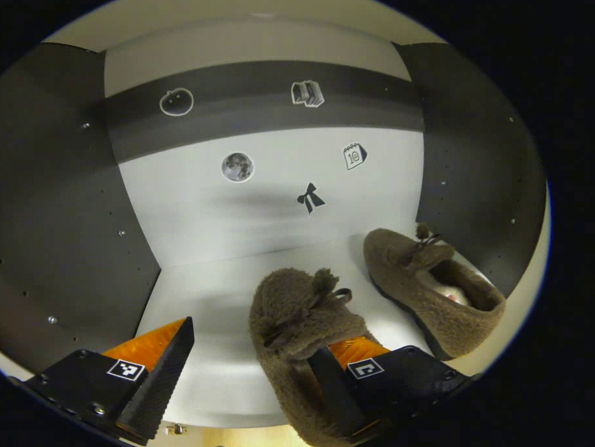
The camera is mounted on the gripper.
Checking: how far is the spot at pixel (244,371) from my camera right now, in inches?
~5.5 inches
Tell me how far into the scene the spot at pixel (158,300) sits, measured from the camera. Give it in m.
~0.216 metres
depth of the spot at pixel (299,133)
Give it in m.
~0.237 metres
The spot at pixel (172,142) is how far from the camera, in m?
~0.196 metres
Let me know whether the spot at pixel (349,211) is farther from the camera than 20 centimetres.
yes
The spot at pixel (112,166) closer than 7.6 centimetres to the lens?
no
